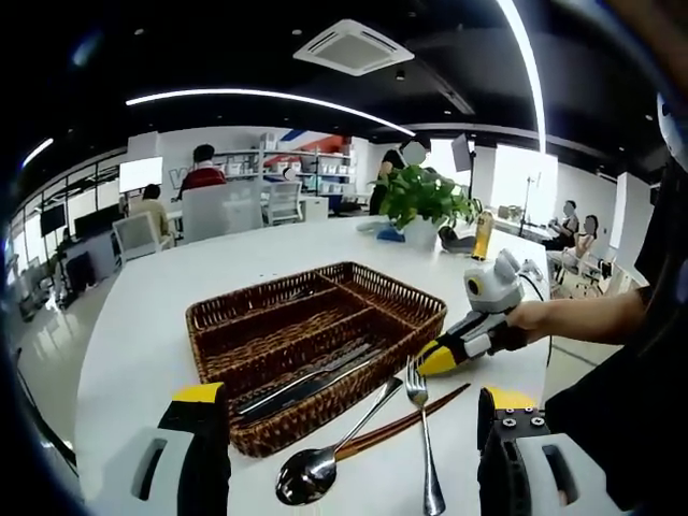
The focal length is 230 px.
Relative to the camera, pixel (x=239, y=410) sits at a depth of 0.2 m.
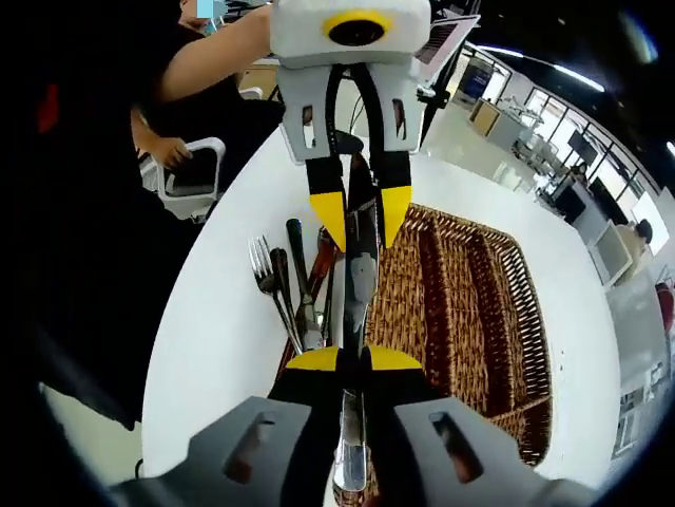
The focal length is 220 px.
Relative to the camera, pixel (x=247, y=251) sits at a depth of 0.2 m.
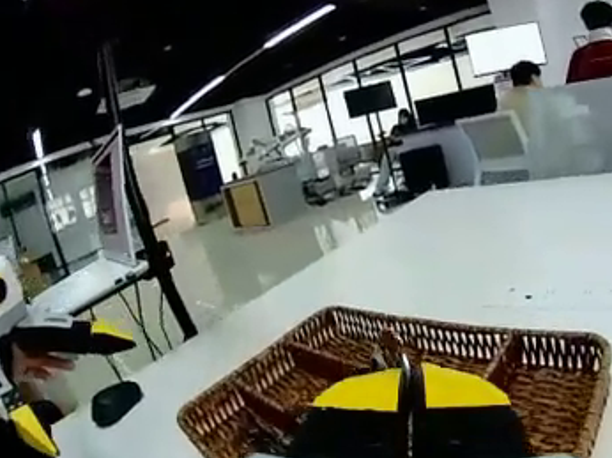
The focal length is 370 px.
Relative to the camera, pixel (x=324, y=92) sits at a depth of 5.1 m.
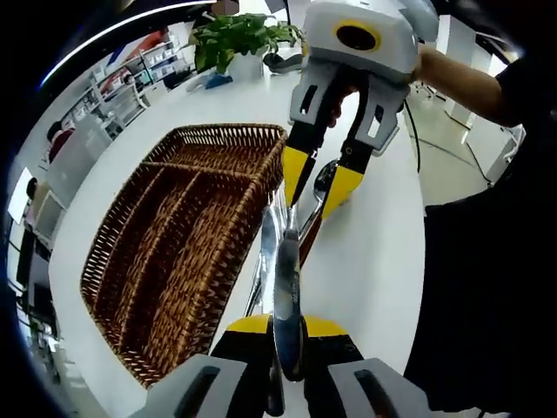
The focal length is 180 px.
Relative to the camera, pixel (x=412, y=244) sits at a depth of 0.2 m.
